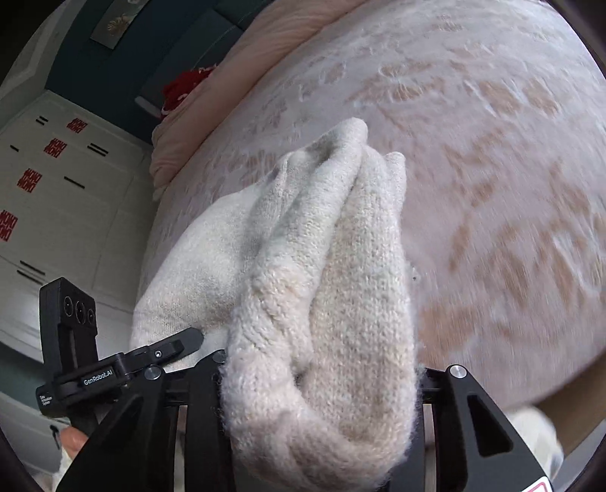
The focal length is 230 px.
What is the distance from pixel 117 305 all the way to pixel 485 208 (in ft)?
5.534

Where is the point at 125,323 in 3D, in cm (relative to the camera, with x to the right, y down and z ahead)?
(-115.0, 42.8, 110.6)

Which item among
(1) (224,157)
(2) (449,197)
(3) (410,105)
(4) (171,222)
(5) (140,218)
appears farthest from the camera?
(5) (140,218)

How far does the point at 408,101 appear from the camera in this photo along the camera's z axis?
8.82 inches

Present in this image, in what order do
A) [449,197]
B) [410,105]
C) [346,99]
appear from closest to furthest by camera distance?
[449,197] < [410,105] < [346,99]

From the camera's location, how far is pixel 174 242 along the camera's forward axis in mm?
610

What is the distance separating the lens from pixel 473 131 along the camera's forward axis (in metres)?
0.161

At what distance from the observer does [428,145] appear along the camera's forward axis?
0.191 meters

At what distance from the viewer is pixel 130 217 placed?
1392 millimetres

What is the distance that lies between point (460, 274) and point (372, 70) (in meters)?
0.361

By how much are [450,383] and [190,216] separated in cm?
64.3

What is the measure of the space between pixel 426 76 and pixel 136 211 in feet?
6.361

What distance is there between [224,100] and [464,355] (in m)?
1.038

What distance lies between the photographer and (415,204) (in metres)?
0.184

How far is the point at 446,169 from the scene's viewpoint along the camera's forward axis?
17.2 cm

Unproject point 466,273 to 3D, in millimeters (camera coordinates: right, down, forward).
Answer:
(115, 13, 139)

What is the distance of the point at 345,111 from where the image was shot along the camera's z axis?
11.66 inches

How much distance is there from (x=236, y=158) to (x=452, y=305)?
519 mm

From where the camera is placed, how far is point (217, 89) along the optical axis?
0.727 meters

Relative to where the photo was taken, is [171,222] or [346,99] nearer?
[346,99]

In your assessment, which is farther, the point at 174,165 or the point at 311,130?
the point at 174,165

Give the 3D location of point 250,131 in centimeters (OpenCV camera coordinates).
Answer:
(-14.0, -30.8, 51.2)

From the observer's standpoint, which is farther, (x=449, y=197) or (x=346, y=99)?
(x=346, y=99)
